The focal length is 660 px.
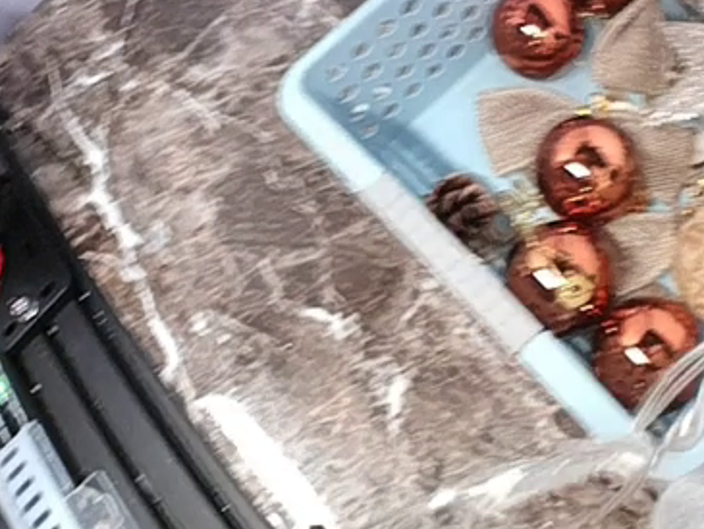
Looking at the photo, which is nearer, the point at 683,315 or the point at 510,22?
the point at 683,315

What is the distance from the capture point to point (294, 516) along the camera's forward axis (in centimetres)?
28.4

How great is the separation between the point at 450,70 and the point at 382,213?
124 mm

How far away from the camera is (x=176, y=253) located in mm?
349

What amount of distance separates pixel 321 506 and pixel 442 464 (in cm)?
5.7

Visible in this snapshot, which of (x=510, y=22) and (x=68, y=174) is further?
(x=68, y=174)

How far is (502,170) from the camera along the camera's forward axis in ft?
0.97

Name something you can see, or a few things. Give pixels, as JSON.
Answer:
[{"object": "pale strand", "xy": [558, 470]}]

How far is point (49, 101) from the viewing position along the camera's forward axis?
1.396 feet

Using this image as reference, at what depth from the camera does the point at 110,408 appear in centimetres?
32.9

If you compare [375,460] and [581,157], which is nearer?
[581,157]

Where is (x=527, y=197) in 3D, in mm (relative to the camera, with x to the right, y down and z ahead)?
(78, -29, 284)

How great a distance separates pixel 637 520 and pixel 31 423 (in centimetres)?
31.1

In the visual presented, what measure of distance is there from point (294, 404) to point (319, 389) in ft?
0.05

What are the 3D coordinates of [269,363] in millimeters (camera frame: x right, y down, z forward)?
(-39, 48, 312)

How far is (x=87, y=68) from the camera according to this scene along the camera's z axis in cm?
42.4

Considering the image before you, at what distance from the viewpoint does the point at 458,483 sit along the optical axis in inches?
10.61

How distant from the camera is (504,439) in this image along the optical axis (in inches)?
10.63
